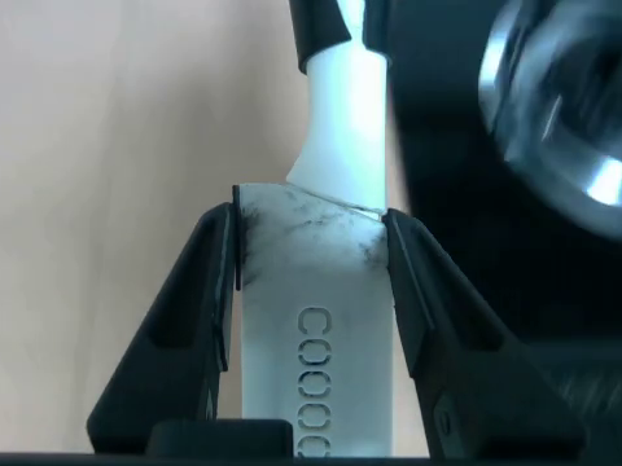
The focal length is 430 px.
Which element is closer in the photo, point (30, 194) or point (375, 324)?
point (375, 324)

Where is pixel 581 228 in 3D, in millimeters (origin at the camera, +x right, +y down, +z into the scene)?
(185, -3, 303)

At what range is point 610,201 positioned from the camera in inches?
12.21

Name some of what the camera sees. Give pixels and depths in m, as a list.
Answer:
- white utensil (314, 291): 0.119 m

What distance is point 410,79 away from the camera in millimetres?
334

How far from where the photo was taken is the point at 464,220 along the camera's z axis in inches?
11.77

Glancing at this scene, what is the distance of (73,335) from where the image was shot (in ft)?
0.79

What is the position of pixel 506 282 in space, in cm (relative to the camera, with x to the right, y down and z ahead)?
(12.7, 3.3, 28.7)

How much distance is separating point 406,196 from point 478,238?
56 mm

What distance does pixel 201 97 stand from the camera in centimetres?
32.5

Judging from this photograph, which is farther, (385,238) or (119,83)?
(119,83)

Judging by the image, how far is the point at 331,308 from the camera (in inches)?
4.68

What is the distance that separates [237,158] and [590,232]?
25.1cm

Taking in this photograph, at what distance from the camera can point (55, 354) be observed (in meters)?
0.23

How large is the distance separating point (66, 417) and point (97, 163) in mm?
167

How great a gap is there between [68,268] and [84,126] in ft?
0.37

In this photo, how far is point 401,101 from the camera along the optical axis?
0.33 meters
